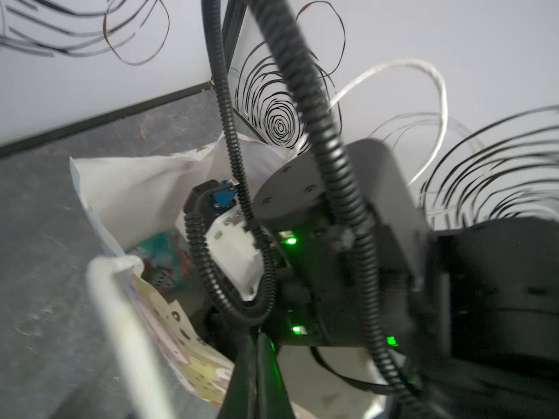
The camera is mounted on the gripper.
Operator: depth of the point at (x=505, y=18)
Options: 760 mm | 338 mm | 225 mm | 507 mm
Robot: 338 mm
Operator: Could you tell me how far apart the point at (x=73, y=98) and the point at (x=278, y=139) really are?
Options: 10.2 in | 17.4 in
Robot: 17.4 in
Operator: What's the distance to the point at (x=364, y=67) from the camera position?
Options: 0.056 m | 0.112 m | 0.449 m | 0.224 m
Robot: 0.449 m
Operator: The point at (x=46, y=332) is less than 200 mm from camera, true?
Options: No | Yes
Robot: No
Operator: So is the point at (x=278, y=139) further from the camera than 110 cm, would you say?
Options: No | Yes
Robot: No
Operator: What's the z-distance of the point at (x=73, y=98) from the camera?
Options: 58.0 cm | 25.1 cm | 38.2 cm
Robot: 38.2 cm
